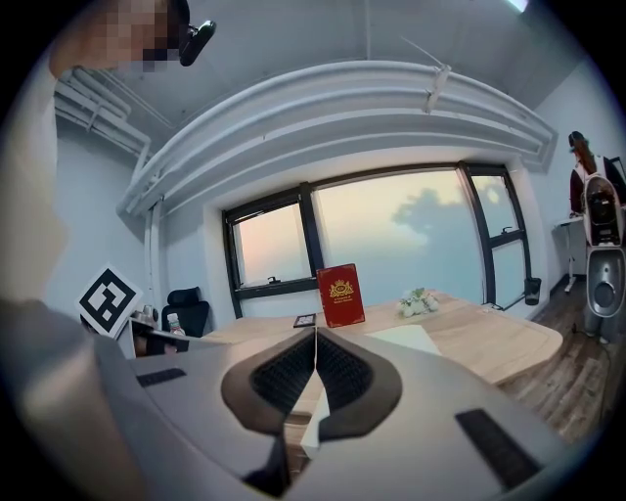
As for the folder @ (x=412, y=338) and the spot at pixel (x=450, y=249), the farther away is the spot at pixel (x=450, y=249).
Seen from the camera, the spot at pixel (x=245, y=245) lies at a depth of 1426 mm.
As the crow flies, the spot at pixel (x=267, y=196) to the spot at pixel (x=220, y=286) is 968 mm.
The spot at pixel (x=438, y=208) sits 1127 mm from the camera.
